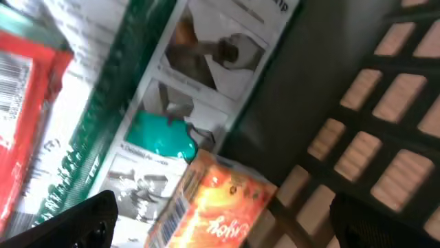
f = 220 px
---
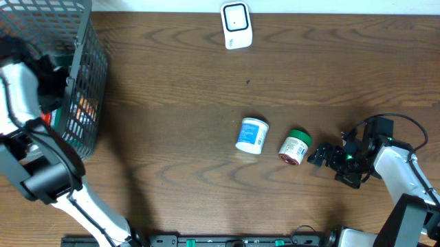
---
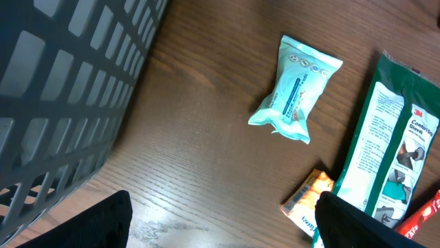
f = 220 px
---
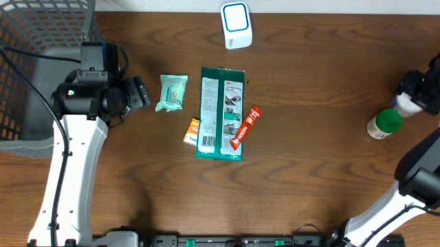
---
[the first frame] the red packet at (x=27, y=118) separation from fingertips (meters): 0.099
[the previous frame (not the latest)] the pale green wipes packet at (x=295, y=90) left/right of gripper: right
